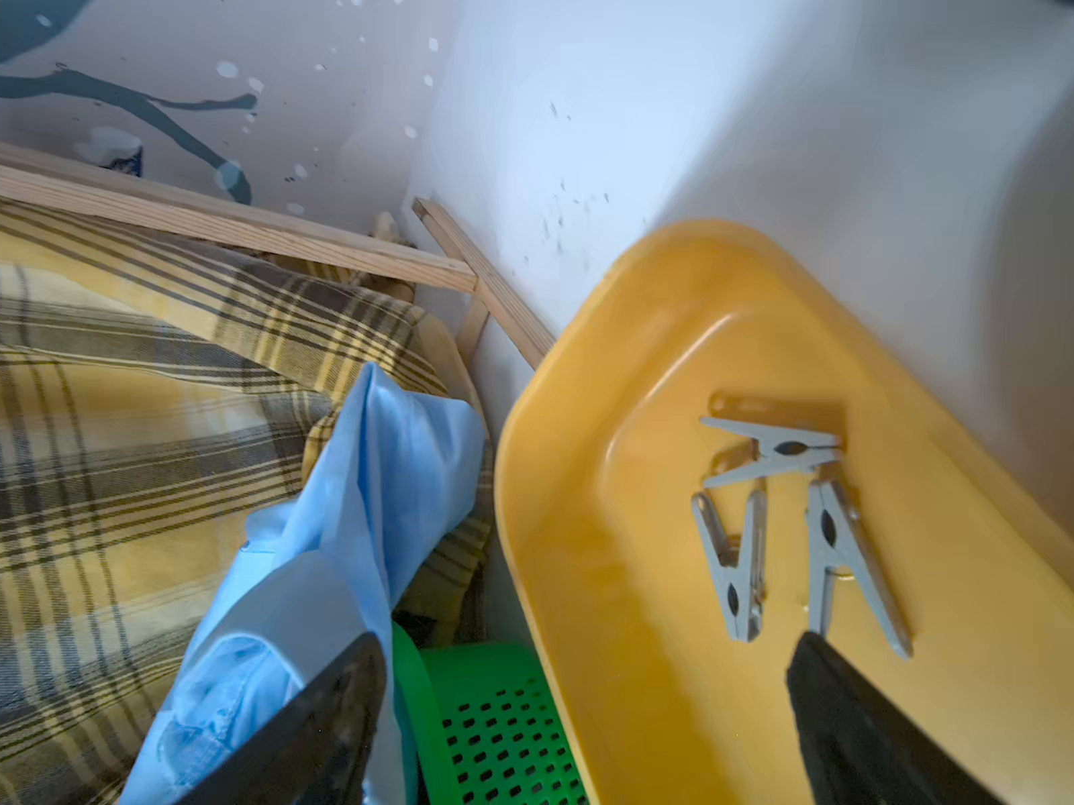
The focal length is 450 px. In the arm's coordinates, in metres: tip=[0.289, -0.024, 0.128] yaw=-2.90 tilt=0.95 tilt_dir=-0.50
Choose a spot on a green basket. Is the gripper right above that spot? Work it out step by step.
Green basket: pixel (495, 753)
Going straight down, the gripper lands at: (797, 567)
Offset right in the picture ≈ -0.119 m
Offset up in the picture ≈ -0.089 m
Picture right, in the arm's axes = (cos(yaw), sin(yaw)) = (cos(-2.90), sin(-2.90)) = (-0.971, -0.239)
Picture up, in the arm's axes = (-sin(yaw), cos(yaw)) = (0.239, -0.971)
Move = offset right · picture right + offset up · picture up = -0.119 · (-0.971, -0.239) + (-0.089) · (0.239, -0.971) = (0.094, 0.115) m
Target = tip + move = (0.289, -0.024) + (0.094, 0.115) = (0.383, 0.091) m
Distance to move = √(0.094² + 0.115²) = 0.149 m
Lined up (within 0.02 m)? 0.149 ≥ 0.02, so no
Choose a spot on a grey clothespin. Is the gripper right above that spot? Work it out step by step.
Grey clothespin: pixel (790, 451)
Going straight down, the gripper lands at: (797, 567)
Offset right in the picture ≈ 0.001 m
Offset up in the picture ≈ 0.041 m
Picture right, in the arm's axes = (cos(yaw), sin(yaw)) = (cos(-2.90), sin(-2.90)) = (-0.971, -0.239)
Picture up, in the arm's axes = (-sin(yaw), cos(yaw)) = (0.239, -0.971)
Move = offset right · picture right + offset up · picture up = 0.001 · (-0.971, -0.239) + 0.041 · (0.239, -0.971) = (0.009, -0.040) m
Target = tip + move = (0.289, -0.024) + (0.009, -0.040) = (0.298, -0.064) m
Distance to move = √(0.009² + (-0.040)²) = 0.041 m
Lined up (within 0.02 m)? 0.041 ≥ 0.02, so no
